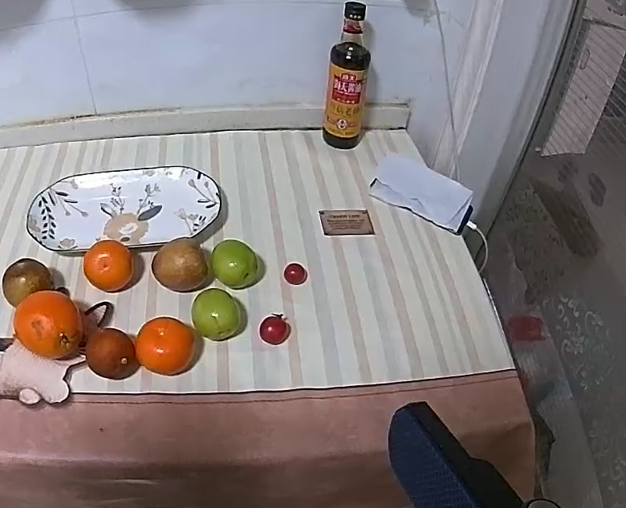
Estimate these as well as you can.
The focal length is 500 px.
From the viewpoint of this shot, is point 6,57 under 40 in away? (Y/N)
Y
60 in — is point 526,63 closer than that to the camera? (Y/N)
Y
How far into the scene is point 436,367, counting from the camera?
22.5 in
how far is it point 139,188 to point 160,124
6.0 in
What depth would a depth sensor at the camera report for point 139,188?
27.4 in
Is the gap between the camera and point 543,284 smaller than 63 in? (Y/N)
Y
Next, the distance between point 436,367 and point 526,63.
18.0 in
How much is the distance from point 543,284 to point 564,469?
11.1 in
